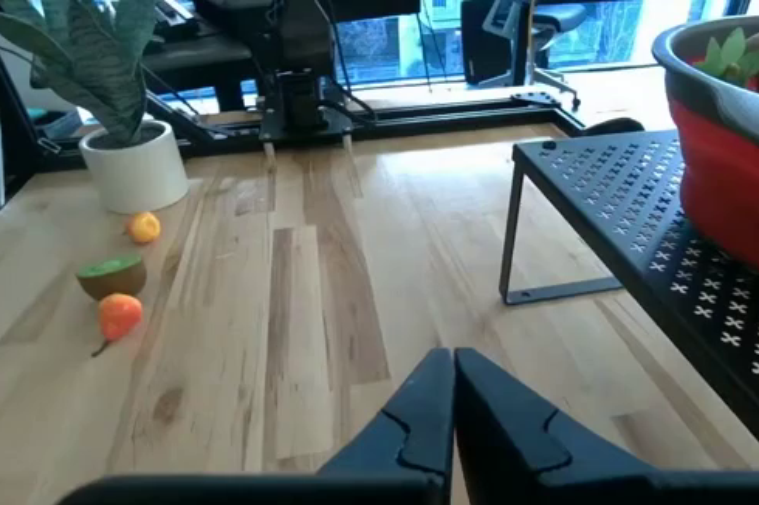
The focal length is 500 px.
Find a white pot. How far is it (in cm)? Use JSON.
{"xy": [138, 172], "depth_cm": 53.9}
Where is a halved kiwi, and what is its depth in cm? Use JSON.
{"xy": [116, 276], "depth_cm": 41.0}
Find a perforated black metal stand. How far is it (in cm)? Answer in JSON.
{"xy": [581, 287], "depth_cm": 43.2}
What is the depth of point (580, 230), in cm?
26.7
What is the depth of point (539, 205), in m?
0.55
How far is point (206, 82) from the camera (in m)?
0.93
